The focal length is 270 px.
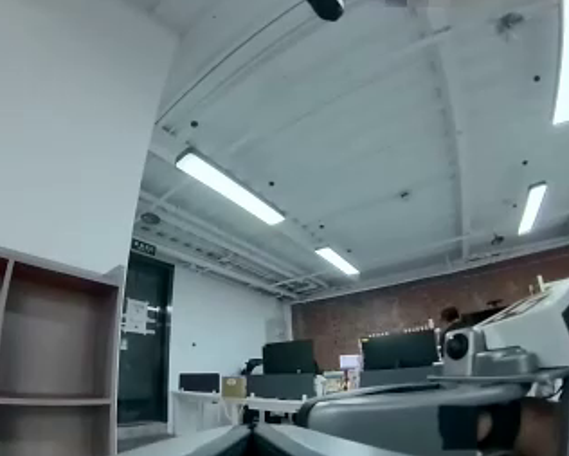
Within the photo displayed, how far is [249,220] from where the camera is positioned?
3.40 m

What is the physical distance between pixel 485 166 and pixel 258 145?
236.8 cm

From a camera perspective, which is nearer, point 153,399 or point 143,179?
point 143,179

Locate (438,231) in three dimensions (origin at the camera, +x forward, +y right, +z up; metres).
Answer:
(3.923, 2.304, 0.030)

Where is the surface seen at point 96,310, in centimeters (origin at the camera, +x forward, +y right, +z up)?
(59.7, -50.2, -19.9)

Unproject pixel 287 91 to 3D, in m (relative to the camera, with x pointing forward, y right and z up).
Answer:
(2.039, 0.033, 1.027)

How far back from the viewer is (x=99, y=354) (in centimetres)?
52.9

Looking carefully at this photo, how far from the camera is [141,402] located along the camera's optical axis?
106.57 inches

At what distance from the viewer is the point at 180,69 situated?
176.3 centimetres

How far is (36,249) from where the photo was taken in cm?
55.1

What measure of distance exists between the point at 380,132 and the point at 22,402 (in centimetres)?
275.7

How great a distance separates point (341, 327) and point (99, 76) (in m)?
4.93

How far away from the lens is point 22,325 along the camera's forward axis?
0.43 meters

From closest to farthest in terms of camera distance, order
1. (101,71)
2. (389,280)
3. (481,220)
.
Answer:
(101,71), (481,220), (389,280)

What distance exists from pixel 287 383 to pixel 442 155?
8.949 ft

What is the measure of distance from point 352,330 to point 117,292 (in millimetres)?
4799

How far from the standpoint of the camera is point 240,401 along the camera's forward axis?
241.3 centimetres

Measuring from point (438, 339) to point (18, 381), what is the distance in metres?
2.44

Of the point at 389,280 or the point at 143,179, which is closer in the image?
the point at 143,179

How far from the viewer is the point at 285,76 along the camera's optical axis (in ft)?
6.36

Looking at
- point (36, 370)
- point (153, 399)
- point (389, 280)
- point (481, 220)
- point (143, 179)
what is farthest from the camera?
point (389, 280)

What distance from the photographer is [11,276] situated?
43.8 cm
